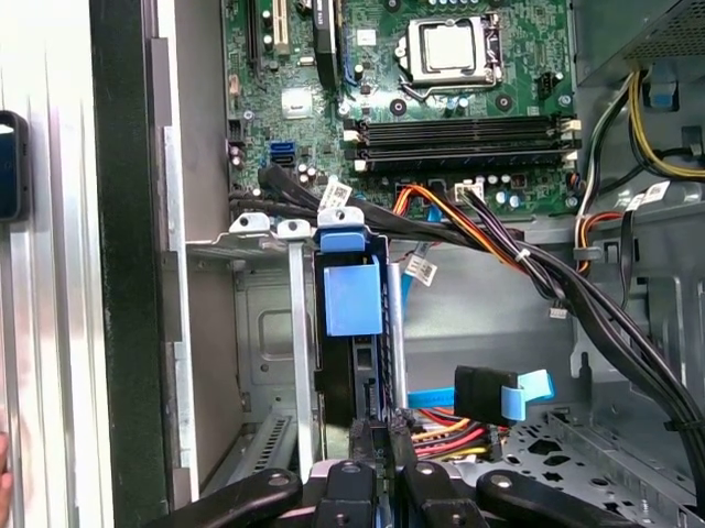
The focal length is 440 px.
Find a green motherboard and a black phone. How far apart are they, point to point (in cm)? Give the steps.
Green motherboard: pixel (278, 96), depth: about 30.6 cm
Black phone: pixel (13, 127), depth: about 30.8 cm
Offset in the image plane: about 19.1 cm
Depth offset = 30.8 - 30.6 = 0.2 cm
Straight-line distance = sqrt(offset in the image plane^2 + depth offset^2) = sqrt(19.1^2 + 0.2^2) = 19.1 cm
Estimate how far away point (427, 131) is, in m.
0.302
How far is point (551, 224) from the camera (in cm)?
31.3
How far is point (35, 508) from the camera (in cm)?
31.7
